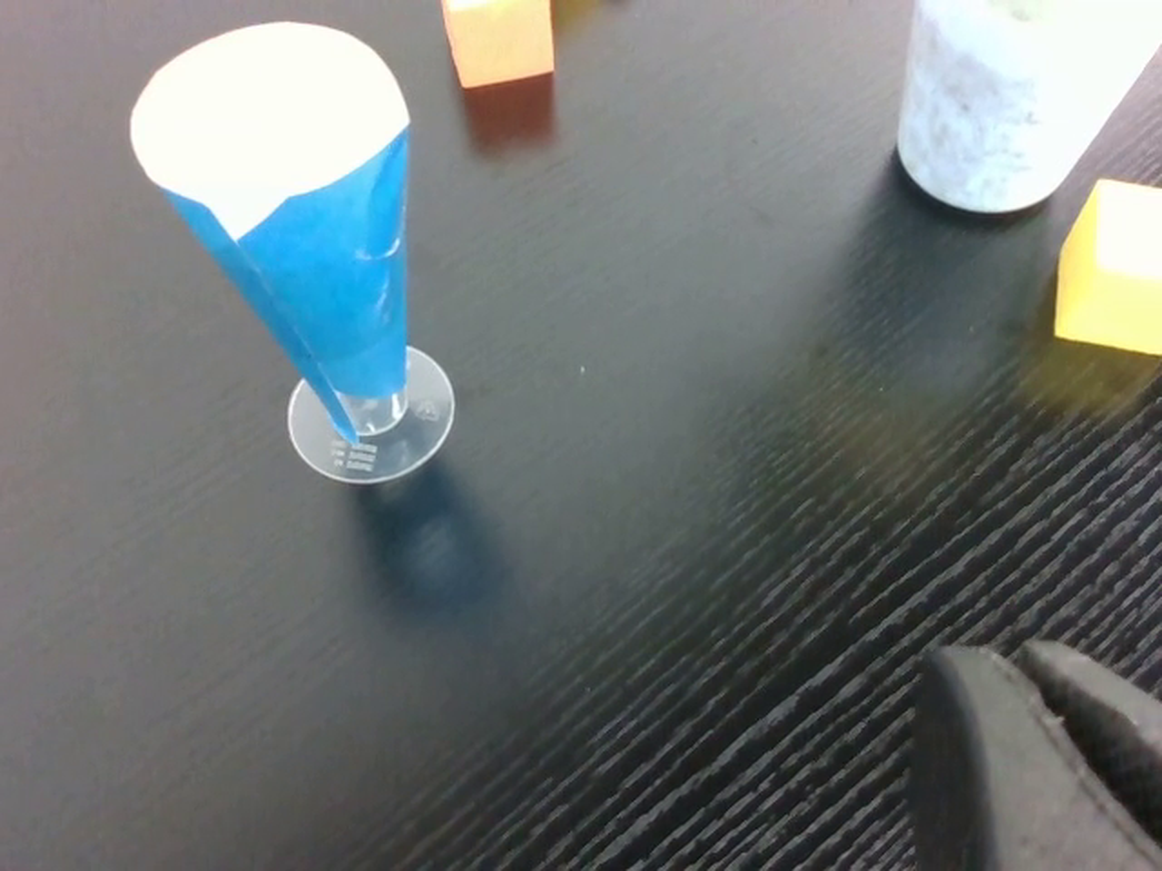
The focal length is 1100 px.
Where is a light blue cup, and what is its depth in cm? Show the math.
Pixel: (1001, 111)
Opposite edges: (901, 107), (1117, 107)
Span in pixels = 1117 - 901 = 216 px
Physical span ~ 6.7 cm
Distance = focal length * physical span / span in pixels = 1100 * 6.7 / 216 = 34.1 cm
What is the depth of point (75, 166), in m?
0.417
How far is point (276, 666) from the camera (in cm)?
31.1
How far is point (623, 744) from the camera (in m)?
0.296
